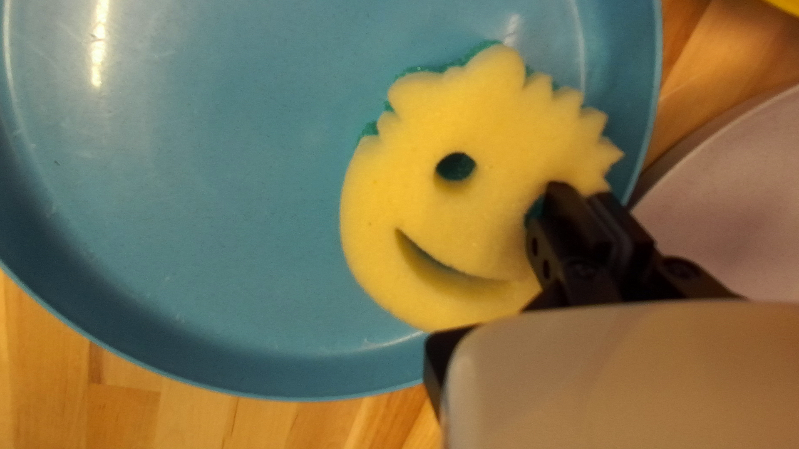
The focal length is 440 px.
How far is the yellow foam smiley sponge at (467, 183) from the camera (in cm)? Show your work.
True size ≈ 9.8 cm
Edges: (384, 307), (542, 74)
Size in pixels = √((542 − 384)² + (307 − 74)²) = 282 px
Depth = focal length × true size / size in pixels = 440 × 9.8 / 282 = 15.3 cm
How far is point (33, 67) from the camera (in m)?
0.155
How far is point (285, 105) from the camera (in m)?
0.169
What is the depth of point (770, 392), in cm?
6.3
